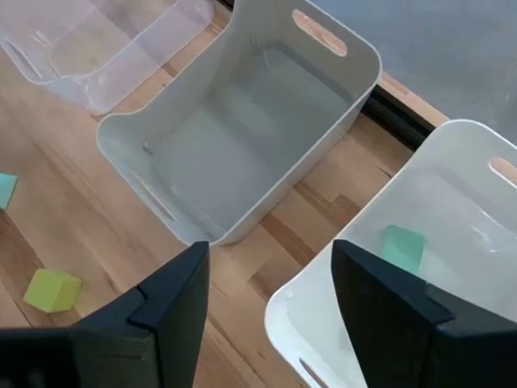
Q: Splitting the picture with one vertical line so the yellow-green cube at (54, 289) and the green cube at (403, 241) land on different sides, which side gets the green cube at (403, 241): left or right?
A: right
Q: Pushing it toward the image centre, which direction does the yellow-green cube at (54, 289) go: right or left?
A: right
